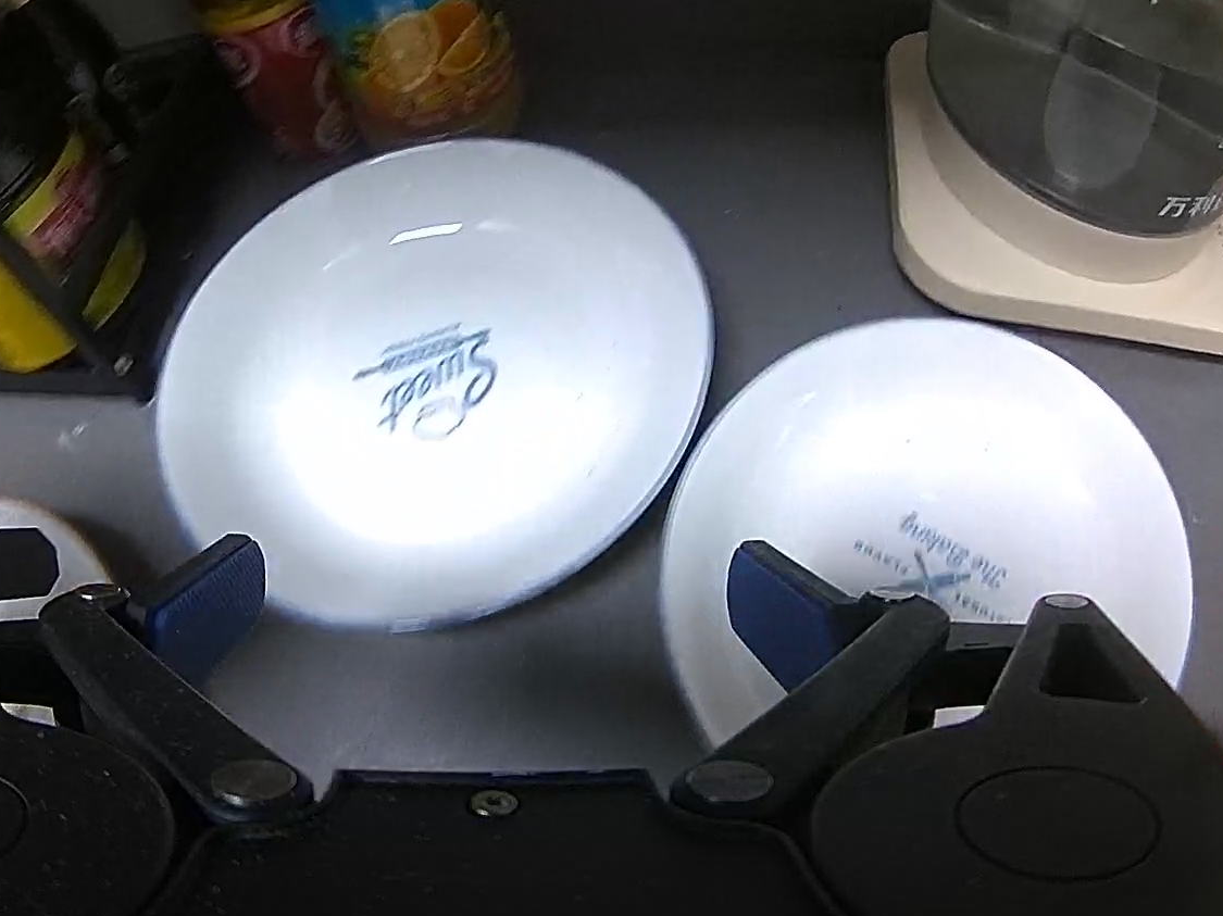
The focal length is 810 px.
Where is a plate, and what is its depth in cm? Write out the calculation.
Position in the image: (444, 373)
Endpoints: (179, 512), (693, 255)
Size in pixels = √((693 − 179)² + (512 − 255)²) = 575 px
Real size ≈ 19.6 cm
Distance from the camera = focal length × real size ÷ size in pixels = 810 × 19.6 ÷ 575 = 27.6 cm
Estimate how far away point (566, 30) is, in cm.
38.1
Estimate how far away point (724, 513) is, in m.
0.23
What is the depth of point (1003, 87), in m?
0.22
